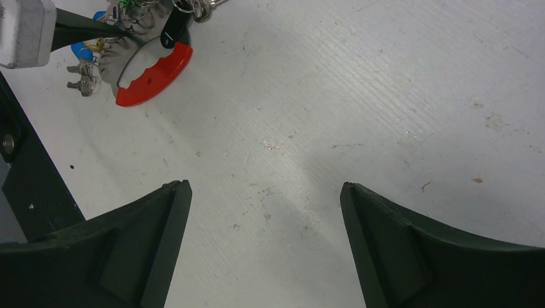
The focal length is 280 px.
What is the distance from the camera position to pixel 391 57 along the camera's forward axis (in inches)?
7.50

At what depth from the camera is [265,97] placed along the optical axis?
0.234 meters

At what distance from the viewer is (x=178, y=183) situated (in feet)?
0.448

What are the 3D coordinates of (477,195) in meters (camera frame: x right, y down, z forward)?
(0.128, 0.026, 0.171)

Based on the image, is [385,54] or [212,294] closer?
[385,54]

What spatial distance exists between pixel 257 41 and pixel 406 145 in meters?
0.144

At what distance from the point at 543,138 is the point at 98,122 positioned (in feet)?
1.330

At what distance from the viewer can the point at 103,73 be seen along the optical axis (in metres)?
0.328

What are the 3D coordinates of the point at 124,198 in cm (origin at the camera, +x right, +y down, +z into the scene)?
(-16.8, 5.2, 31.9)

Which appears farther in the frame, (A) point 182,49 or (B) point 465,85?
(A) point 182,49

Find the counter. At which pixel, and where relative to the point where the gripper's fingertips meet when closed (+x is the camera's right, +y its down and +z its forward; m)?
[385, 96], offset (0.083, -0.058, 0.044)

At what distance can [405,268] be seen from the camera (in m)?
0.082

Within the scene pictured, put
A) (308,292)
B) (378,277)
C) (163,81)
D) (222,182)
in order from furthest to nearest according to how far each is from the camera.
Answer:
(163,81) > (222,182) > (308,292) > (378,277)

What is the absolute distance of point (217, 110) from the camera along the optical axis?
0.256 m

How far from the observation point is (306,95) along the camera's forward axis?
0.716ft

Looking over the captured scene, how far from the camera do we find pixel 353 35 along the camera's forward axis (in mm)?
201

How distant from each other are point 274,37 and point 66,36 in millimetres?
174

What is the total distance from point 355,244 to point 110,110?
1.028ft
